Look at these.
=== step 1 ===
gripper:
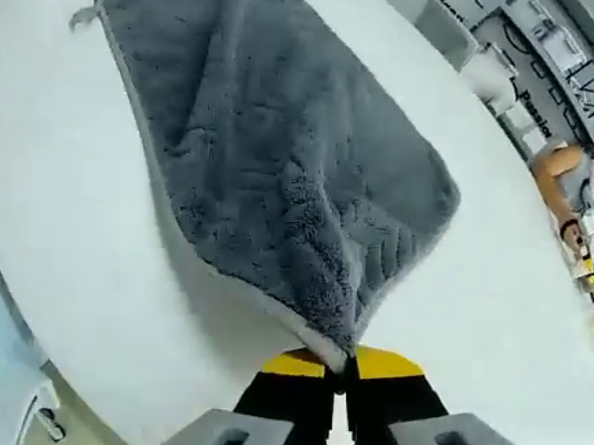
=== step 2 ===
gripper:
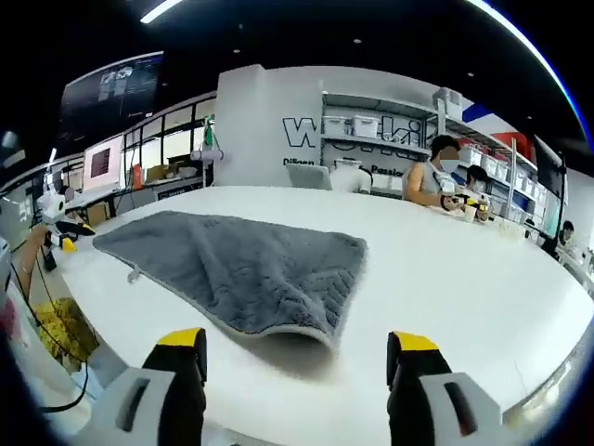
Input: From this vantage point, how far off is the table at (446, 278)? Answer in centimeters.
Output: 27.4 cm
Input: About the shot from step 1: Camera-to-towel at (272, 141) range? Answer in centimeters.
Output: 19.5 cm
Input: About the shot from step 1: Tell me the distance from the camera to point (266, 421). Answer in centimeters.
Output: 6.0 cm
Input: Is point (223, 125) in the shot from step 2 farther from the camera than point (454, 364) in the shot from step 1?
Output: yes
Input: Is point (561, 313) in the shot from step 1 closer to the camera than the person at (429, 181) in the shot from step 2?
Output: yes
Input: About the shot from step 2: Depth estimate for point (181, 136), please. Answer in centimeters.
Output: 320.2 cm
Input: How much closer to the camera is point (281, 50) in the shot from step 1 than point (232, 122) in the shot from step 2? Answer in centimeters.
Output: 219.8 cm
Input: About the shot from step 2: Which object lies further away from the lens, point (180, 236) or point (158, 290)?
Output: point (180, 236)
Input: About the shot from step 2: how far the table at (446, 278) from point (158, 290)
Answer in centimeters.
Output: 47.3 cm
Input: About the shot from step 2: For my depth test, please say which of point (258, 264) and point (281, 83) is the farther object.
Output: point (281, 83)
